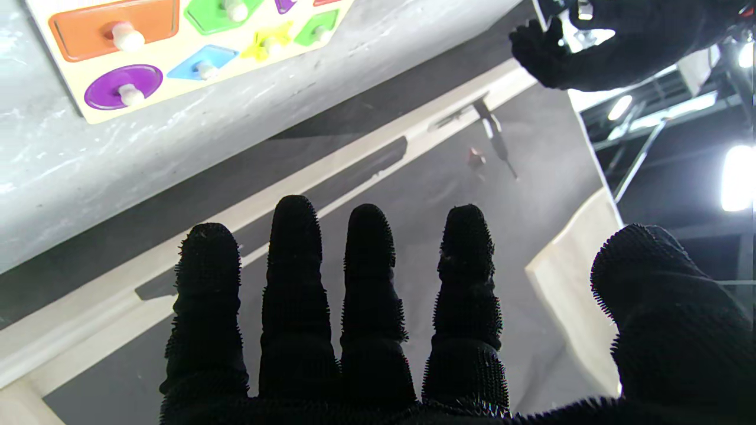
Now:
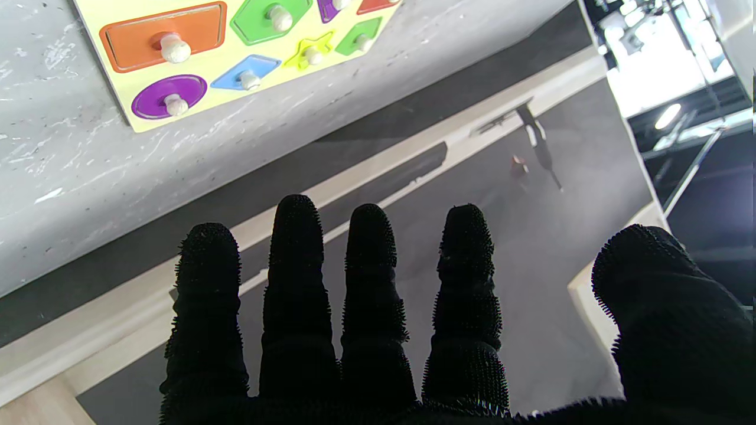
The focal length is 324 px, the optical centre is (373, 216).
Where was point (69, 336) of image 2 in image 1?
[26, 340]
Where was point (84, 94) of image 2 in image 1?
[33, 83]
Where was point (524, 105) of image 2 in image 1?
[480, 99]
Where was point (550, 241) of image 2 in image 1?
[511, 226]
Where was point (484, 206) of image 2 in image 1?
[446, 196]
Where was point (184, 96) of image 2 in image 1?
[139, 86]
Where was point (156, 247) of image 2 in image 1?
[118, 246]
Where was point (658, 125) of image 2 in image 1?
[611, 116]
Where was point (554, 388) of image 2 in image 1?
[518, 364]
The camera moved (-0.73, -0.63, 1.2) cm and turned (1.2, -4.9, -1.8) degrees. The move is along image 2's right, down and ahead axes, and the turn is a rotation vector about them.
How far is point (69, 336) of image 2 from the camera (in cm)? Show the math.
Match in image 1: (26, 340)
Lens distortion: too large to triangulate
Depth ≈ 40.9 cm
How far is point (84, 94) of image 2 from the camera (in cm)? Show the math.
Match in image 1: (33, 83)
Lens distortion: too large to triangulate
Depth ≈ 17.3 cm
